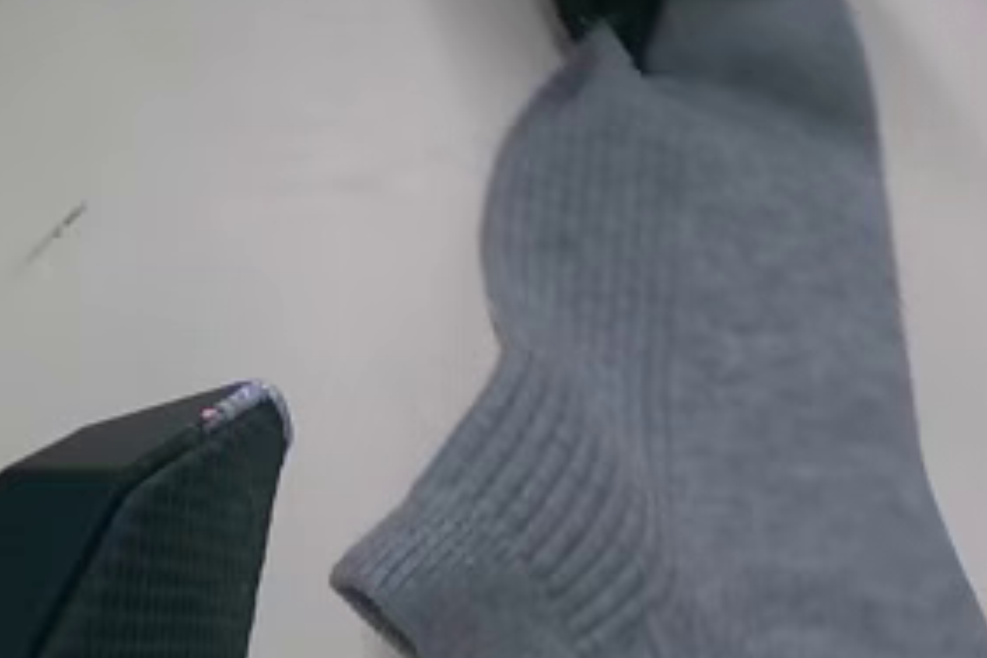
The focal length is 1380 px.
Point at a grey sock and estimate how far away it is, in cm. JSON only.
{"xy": [677, 593], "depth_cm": 20.2}
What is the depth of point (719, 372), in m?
0.233
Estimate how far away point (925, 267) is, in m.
0.266
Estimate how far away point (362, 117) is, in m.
0.272
